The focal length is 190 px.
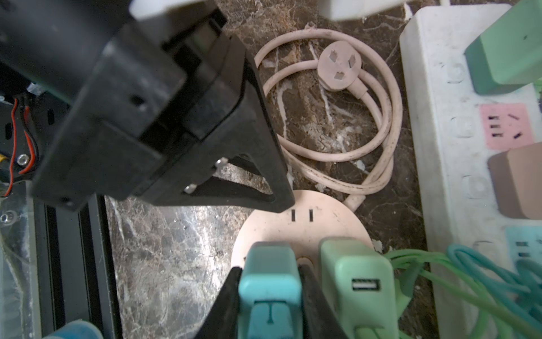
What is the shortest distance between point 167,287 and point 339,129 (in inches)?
7.71

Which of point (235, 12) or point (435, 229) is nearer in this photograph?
point (435, 229)

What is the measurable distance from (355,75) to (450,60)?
71mm

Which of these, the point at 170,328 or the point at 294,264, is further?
the point at 170,328

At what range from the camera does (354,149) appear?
0.171 m

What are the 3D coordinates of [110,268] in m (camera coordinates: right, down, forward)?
(-0.136, 0.080, 0.162)

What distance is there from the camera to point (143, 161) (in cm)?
5.2

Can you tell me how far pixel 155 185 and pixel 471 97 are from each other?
0.219 m

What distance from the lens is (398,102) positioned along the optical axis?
0.160 metres

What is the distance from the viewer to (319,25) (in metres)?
0.196

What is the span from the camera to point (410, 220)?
0.159 metres

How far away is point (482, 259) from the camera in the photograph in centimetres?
10.5

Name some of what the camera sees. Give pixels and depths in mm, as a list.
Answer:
- long white power strip (439, 117): 144 mm
- teal cube-shaped plug (270, 282): 75 mm
- pale-green cube charger (355, 282): 85 mm

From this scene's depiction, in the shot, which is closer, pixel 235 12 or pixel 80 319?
pixel 80 319

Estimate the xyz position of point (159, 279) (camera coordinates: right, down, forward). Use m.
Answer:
(-0.093, 0.088, 0.159)

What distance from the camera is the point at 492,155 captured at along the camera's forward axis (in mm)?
137

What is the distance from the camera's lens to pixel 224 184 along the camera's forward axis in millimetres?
108

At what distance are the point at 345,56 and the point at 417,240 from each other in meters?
0.155
